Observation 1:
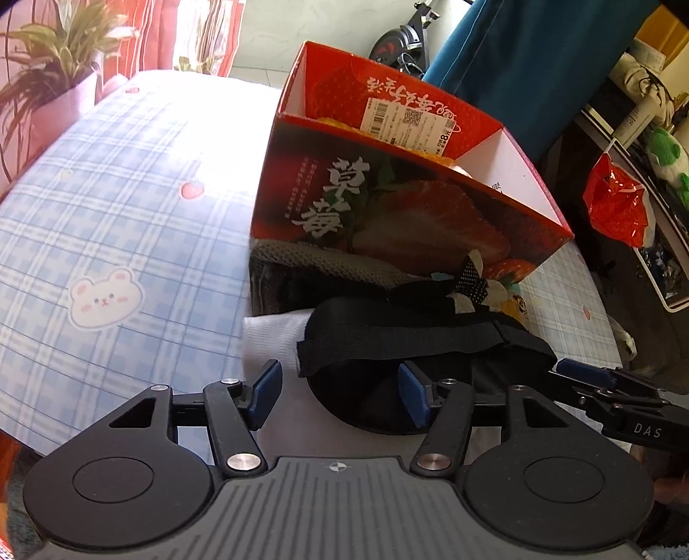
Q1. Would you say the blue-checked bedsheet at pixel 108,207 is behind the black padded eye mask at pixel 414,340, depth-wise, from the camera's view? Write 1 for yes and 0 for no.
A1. 1

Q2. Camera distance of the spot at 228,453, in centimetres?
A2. 6.1 cm

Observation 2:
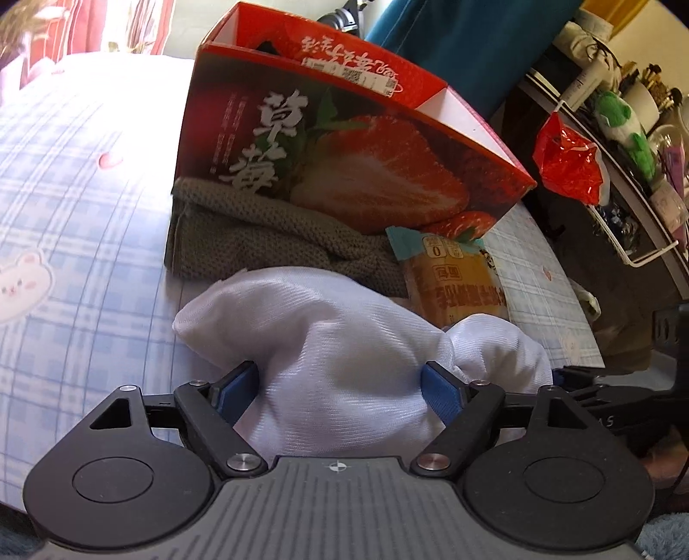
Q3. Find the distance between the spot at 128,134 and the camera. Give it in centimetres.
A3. 23.4 cm

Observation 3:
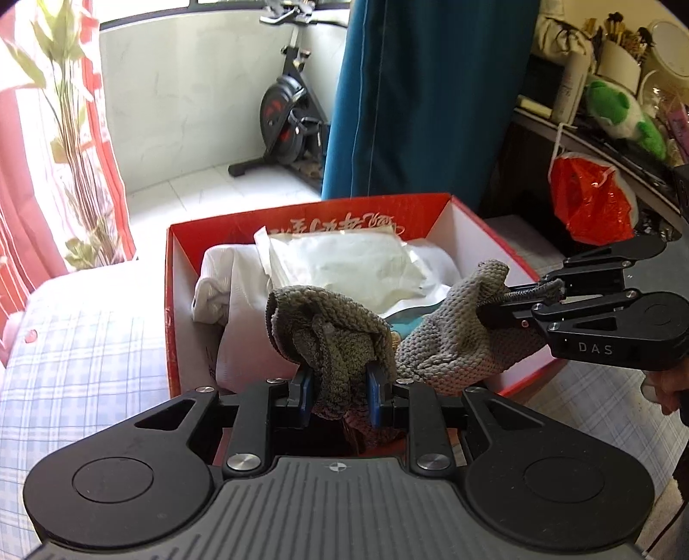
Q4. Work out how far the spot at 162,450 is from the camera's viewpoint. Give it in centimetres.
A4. 5.8 cm

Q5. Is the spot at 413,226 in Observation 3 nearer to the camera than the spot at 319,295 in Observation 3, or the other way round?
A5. the spot at 319,295 in Observation 3

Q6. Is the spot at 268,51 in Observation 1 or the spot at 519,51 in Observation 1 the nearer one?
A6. the spot at 519,51 in Observation 1

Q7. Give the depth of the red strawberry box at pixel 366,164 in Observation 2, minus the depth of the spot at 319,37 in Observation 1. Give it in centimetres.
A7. -128.3 cm

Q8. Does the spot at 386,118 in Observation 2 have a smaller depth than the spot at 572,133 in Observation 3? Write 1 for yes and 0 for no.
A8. 1

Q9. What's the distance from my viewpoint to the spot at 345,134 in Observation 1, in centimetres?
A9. 19.4 cm

